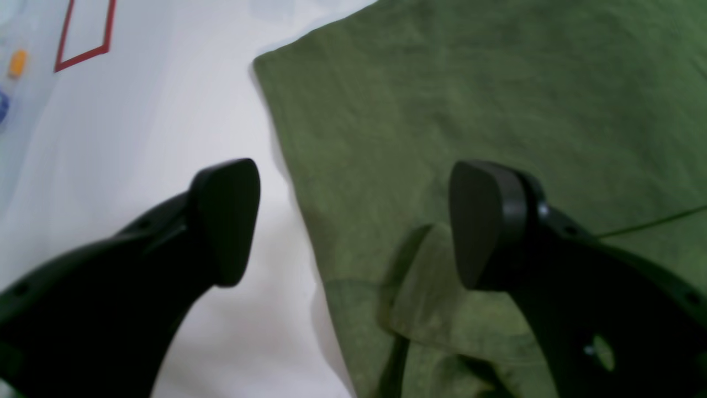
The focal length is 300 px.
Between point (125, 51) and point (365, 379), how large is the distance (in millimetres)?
381

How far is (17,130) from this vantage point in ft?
1.166

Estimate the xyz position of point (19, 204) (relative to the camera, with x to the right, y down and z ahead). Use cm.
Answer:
(-38.2, 0.2, 32.9)

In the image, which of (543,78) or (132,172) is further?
(132,172)

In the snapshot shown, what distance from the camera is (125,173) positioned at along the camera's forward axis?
0.907 feet

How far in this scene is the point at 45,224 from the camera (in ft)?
1.007

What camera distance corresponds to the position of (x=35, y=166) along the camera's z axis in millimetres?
329

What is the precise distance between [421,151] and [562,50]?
106 millimetres

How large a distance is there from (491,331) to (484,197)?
11.7 cm

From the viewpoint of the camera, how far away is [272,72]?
24.0cm

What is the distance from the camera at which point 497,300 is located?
0.166 meters

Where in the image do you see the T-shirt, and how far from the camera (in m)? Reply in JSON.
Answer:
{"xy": [442, 111], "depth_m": 0.195}

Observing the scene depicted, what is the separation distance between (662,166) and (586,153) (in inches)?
1.39

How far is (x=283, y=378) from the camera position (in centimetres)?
19.8

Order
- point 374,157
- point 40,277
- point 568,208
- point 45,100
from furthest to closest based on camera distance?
point 45,100, point 374,157, point 568,208, point 40,277

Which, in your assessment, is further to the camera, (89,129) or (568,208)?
(89,129)

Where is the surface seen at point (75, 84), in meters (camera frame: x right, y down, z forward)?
(-0.314, -0.131, 0.327)

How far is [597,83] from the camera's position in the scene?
0.574 ft
